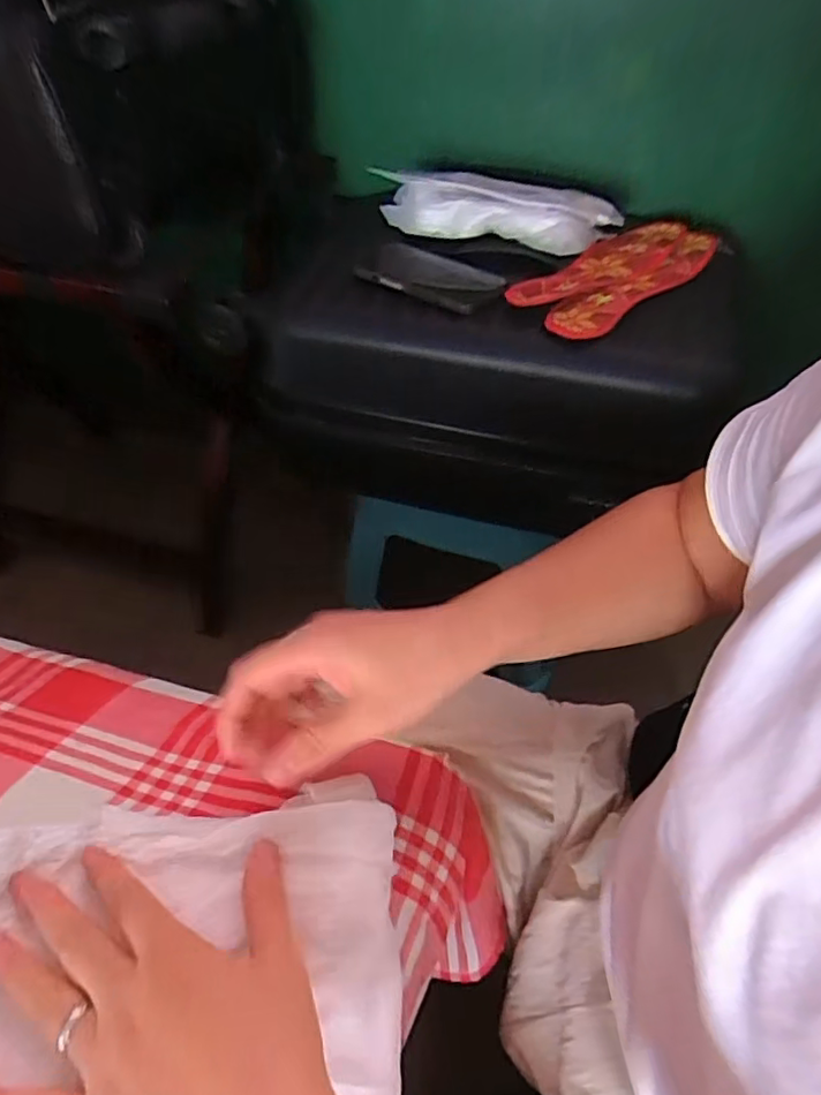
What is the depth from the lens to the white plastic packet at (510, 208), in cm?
70.1
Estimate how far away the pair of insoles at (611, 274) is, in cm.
66.0
